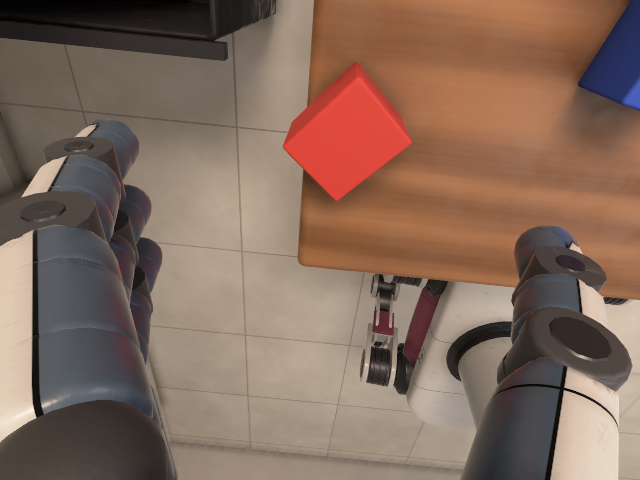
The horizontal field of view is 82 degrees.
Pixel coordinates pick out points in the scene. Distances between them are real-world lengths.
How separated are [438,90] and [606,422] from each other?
222mm

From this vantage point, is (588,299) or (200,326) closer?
(588,299)

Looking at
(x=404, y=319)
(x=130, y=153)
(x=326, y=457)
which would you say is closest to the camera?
(x=130, y=153)

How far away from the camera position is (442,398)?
84.3cm

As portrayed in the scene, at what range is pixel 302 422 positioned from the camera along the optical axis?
1959 millimetres

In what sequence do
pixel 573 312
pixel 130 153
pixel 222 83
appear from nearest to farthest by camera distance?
pixel 573 312 → pixel 130 153 → pixel 222 83

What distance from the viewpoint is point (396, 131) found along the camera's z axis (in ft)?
0.698

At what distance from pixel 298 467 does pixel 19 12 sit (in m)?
2.265

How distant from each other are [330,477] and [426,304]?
174.9cm

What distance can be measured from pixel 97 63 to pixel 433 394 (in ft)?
3.940

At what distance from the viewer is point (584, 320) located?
0.090m

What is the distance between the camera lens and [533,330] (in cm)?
8.6

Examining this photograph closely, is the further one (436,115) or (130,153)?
(436,115)

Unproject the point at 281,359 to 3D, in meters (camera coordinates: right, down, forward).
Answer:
(-0.174, 0.539, 1.672)

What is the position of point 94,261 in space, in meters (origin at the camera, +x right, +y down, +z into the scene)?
(-0.039, 0.004, 0.064)

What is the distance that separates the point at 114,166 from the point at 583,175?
306 millimetres

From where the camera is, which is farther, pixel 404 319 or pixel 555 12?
pixel 404 319

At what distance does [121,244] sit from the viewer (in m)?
0.106

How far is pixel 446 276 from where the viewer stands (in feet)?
1.096

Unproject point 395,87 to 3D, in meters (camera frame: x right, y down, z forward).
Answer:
(0.050, -0.101, 0.246)

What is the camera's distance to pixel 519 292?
0.112 metres

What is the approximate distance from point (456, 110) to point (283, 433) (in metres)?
2.138

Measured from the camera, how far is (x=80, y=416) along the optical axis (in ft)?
0.132
